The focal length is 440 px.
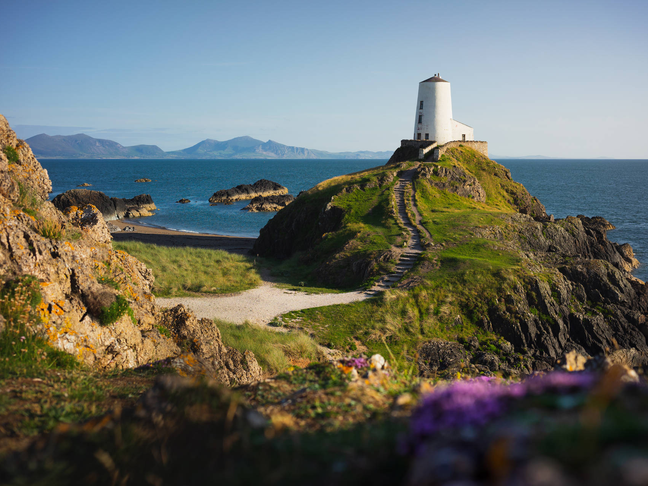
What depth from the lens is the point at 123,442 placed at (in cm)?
441

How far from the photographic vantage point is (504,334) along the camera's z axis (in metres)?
23.5

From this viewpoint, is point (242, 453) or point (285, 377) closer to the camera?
point (242, 453)

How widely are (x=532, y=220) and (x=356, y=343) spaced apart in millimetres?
26964

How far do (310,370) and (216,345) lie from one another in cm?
693

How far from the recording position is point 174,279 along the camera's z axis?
29841 mm

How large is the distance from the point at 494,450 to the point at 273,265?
37.8m

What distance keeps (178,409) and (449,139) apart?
60.8 meters

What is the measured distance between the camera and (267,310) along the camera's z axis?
2393 cm

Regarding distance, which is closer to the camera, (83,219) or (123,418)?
(123,418)

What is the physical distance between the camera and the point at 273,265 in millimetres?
40056

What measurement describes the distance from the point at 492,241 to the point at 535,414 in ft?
104

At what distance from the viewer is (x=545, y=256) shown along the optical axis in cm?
3274

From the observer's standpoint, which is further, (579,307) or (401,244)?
(401,244)

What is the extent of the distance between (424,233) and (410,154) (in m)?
26.7

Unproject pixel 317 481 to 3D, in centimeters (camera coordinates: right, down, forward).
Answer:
(-6, 204, 375)

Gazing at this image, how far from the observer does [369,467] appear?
3.77 metres

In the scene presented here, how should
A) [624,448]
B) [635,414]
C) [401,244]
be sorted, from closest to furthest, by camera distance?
[624,448] < [635,414] < [401,244]

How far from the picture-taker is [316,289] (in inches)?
1132

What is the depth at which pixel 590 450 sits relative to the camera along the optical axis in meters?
2.59

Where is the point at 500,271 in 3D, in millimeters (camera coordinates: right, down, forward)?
(10810, 1742, 26561)

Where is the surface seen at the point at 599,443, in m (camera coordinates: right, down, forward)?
(1.84, 1.34, 2.88)

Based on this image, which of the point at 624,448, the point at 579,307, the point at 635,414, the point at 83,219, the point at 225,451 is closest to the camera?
the point at 624,448
